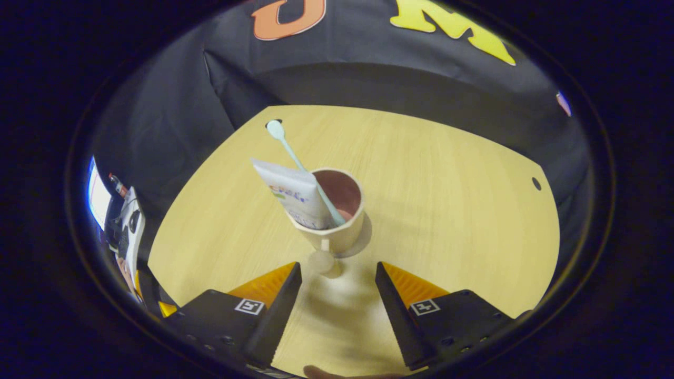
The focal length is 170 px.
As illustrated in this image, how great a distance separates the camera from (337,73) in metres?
0.355

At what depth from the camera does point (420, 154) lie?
323 mm

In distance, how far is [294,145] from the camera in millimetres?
367

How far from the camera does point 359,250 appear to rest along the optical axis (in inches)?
8.66

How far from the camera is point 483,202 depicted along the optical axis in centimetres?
24.0

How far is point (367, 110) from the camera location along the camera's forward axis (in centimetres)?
44.4

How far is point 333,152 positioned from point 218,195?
0.275 m

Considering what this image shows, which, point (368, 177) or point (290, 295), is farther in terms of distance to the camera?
point (368, 177)

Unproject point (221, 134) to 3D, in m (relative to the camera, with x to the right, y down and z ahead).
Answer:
(-0.460, -0.267, 0.508)

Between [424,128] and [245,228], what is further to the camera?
[424,128]

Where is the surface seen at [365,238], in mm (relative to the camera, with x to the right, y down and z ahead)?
(38, 70, 230)

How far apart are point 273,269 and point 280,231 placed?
6.7cm

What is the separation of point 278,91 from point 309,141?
32.1cm

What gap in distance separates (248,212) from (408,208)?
0.271m

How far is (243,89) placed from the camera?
1.548ft

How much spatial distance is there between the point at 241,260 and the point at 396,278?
0.233 m

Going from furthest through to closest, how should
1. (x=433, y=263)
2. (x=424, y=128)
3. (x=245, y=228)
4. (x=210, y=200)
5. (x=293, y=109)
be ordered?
(x=293, y=109), (x=424, y=128), (x=210, y=200), (x=245, y=228), (x=433, y=263)

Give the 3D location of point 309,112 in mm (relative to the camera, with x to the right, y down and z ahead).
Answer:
(-91, -286, 462)

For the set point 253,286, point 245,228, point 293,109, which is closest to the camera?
point 253,286

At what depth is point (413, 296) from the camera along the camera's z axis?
8.2 cm

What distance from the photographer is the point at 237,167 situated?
344 mm

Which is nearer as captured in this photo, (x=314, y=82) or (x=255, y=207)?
(x=255, y=207)

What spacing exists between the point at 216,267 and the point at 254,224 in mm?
122
